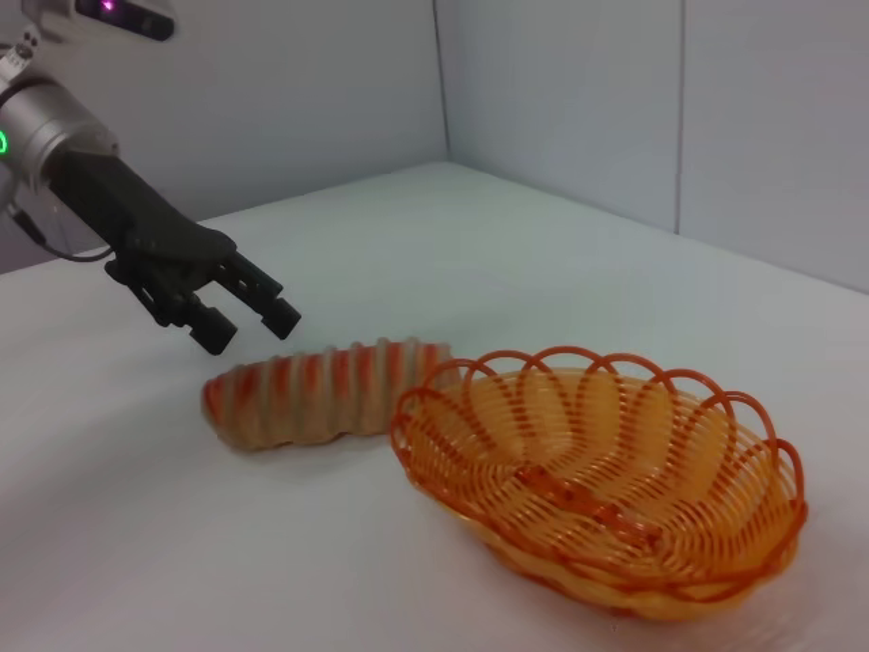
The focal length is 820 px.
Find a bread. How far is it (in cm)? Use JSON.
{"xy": [326, 389], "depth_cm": 45.0}
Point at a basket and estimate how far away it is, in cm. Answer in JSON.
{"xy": [596, 474], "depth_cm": 38.1}
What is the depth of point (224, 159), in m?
0.90
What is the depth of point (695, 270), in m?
0.61
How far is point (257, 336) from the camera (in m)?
0.60
